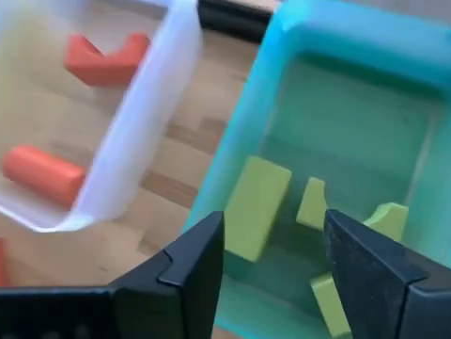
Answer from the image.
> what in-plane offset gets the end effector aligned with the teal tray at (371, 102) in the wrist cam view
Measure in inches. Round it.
3 in to the right, 1 in up.
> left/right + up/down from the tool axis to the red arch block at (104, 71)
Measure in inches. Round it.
5 in to the left, 2 in up.
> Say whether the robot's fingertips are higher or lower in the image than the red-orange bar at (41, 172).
Lower.
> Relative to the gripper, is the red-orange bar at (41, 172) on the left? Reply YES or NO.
YES.
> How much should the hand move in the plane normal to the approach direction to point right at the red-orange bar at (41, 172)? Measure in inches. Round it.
6 in to the left, 1 in down.
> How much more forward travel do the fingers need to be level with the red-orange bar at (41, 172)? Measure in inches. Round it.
4 in.
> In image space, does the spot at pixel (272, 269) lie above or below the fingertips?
Below.
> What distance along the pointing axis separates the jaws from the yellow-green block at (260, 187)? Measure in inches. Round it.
3 in.
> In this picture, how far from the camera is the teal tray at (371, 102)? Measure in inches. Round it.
9 in.
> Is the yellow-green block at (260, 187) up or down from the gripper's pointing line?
Down.
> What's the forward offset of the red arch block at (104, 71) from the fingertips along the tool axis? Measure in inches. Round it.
6 in.
